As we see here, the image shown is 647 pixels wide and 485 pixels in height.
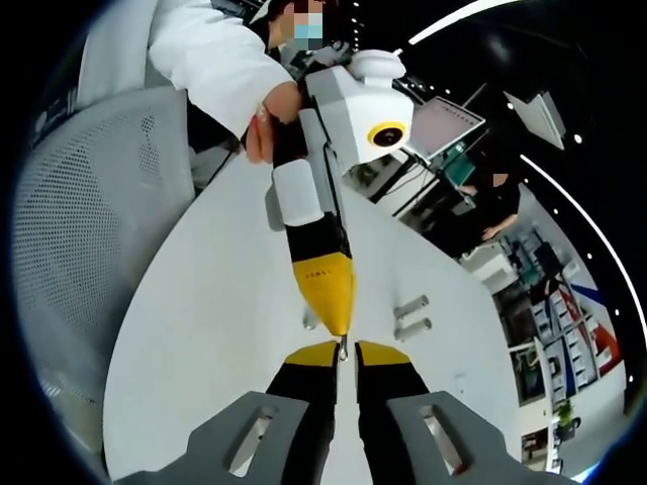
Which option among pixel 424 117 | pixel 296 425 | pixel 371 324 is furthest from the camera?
pixel 424 117

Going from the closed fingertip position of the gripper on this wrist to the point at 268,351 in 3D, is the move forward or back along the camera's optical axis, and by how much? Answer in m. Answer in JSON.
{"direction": "forward", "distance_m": 0.082}

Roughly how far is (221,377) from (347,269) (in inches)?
6.85

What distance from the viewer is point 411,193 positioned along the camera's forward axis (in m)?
2.08

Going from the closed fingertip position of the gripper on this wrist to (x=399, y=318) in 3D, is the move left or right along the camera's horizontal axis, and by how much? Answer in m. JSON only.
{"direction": "right", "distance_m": 0.110}

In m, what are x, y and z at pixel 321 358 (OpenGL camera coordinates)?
(-0.007, -0.051, -0.089)

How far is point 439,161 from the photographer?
5.477ft

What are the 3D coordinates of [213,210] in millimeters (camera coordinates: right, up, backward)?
(-176, 52, -269)

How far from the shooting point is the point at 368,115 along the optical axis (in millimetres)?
115

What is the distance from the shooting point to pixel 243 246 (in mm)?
268

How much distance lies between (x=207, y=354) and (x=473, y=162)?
2002 millimetres

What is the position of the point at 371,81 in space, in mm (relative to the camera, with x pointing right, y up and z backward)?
(24, 113, -113)

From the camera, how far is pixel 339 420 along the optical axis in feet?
0.63

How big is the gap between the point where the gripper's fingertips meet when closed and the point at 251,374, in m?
0.13

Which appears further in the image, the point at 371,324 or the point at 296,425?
the point at 371,324

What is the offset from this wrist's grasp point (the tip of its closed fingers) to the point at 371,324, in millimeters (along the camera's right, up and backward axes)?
(51, -60, -193)

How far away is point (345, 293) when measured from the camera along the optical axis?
10.8 cm

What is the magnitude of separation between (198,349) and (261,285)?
0.11 metres

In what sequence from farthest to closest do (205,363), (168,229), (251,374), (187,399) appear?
(168,229) → (251,374) → (205,363) → (187,399)

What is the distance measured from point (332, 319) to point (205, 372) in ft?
0.51

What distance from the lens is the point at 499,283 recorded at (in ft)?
9.79

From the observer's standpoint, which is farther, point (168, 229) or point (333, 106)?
point (168, 229)

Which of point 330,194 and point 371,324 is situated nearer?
point 330,194

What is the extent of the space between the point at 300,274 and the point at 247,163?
359 mm

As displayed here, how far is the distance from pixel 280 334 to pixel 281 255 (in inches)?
4.56

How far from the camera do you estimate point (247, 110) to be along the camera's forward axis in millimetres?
126

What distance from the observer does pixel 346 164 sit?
0.548 ft
